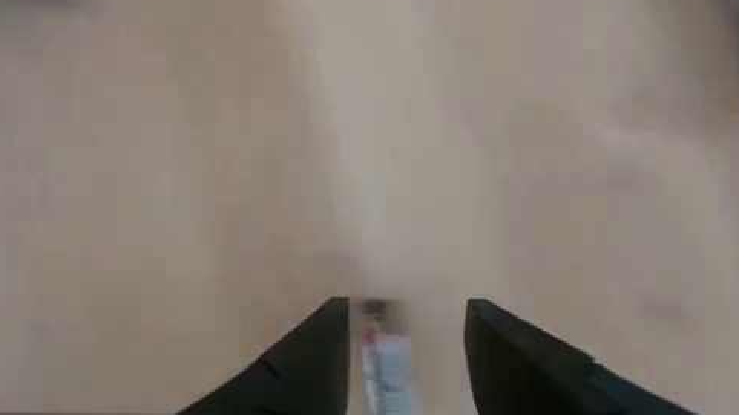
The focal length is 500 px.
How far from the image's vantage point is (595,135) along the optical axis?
18.1 cm

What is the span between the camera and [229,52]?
0.17 metres

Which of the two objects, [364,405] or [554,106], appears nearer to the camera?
[364,405]

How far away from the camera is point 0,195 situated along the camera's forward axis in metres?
0.15

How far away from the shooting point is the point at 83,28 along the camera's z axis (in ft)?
0.54

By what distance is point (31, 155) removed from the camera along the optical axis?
0.16 metres

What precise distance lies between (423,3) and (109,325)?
5.94 inches

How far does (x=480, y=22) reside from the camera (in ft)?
0.60

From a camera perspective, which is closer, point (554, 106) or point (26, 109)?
point (26, 109)

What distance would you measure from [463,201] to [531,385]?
0.10m

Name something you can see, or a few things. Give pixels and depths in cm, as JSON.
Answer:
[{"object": "loose battery", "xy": [387, 385], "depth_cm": 15.9}]

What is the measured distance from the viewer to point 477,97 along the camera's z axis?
17.7 centimetres

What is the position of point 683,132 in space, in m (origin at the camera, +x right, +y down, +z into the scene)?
(0.116, -0.028, 0.185)

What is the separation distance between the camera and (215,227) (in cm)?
16.0

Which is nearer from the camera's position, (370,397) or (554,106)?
(370,397)

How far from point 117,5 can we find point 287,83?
6.2 cm

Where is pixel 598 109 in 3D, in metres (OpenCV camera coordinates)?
(0.083, -0.036, 0.182)
